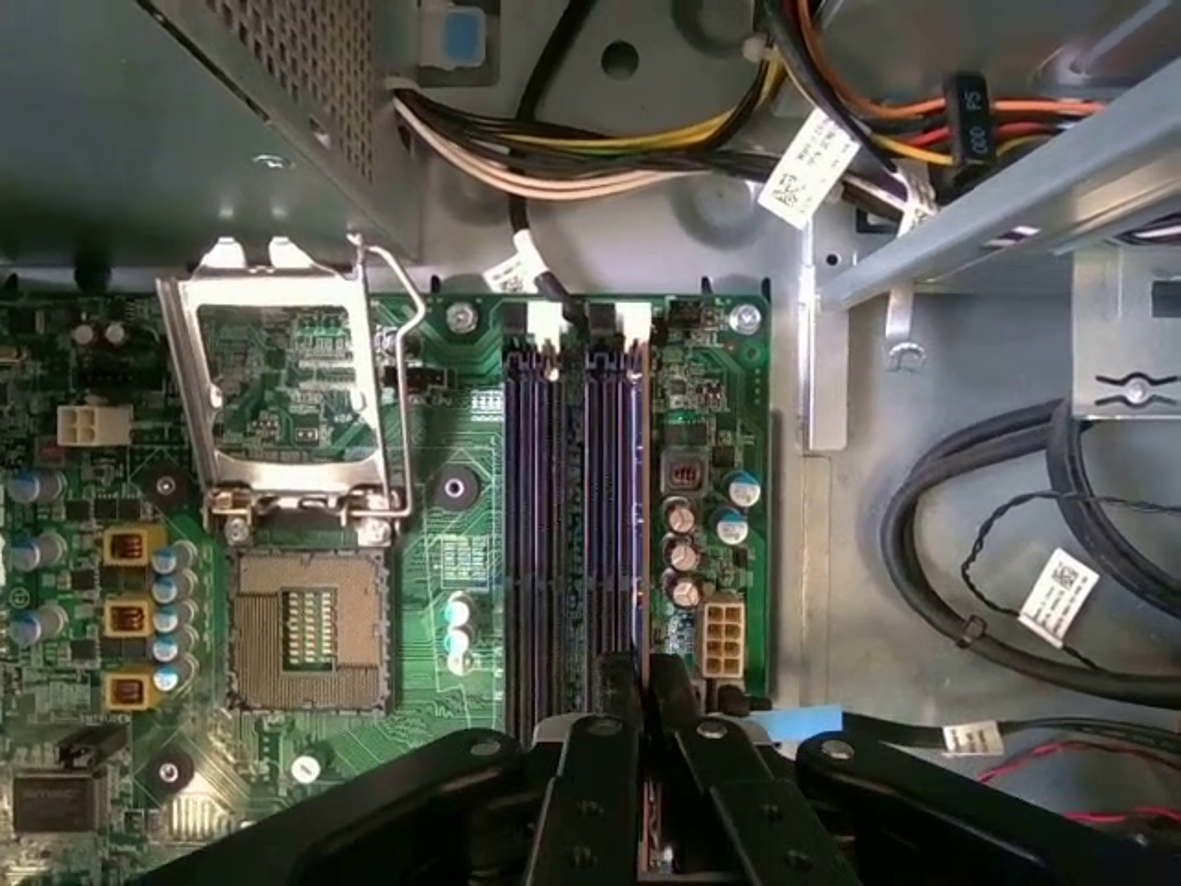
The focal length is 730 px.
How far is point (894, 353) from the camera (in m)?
0.161
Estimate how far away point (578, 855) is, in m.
0.078
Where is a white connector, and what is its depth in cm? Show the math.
Pixel: (722, 639)
Endpoints: (721, 595), (721, 680)
Span in pixels = 680 - 595 = 85 px
Real span ≈ 2.1 cm
Distance from the camera = focal length · real span / span in pixels = 730 · 2.1 / 85 = 18.0 cm
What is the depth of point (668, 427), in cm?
18.7
